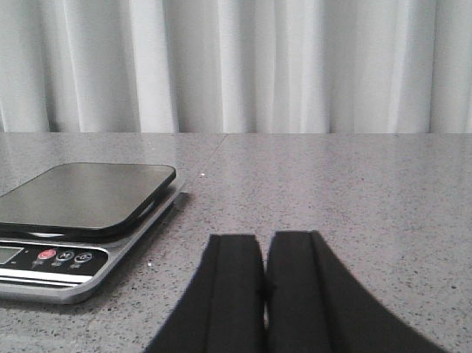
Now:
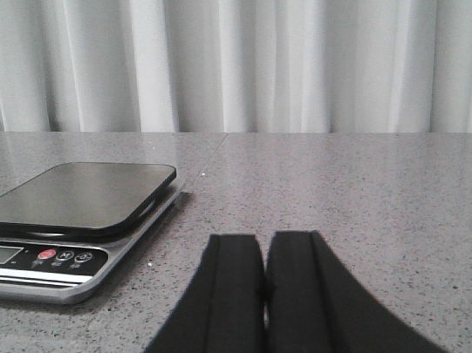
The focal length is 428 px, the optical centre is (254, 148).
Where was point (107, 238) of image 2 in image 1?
[107, 238]
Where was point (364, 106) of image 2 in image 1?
[363, 107]
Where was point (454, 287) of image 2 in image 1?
[453, 286]
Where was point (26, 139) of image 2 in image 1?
[26, 139]
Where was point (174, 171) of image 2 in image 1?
[173, 171]
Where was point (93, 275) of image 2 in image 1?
[93, 275]
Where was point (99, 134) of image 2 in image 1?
[98, 135]
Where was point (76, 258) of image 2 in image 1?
[76, 258]
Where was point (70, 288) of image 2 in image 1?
[70, 288]
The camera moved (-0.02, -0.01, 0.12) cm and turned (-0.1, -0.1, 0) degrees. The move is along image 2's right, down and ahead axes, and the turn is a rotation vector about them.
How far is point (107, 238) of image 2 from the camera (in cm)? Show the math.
Match in image 1: (107, 238)
Lens distortion: small
Without the rotation = (107, 238) rotated by (0.1, 0.1, 0) degrees = (108, 237)
Disparity in x = 108 - 107 = 1 px, too small to triangulate
Estimated depth: about 33.6 cm
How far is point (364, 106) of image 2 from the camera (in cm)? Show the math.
Match in image 1: (363, 107)
Lens distortion: small
Without the rotation = (363, 107) rotated by (0.1, 0.1, 0) degrees = (364, 106)
Disparity in x = 364 - 364 = 0 px, too small to triangulate
Estimated depth: about 73.1 cm
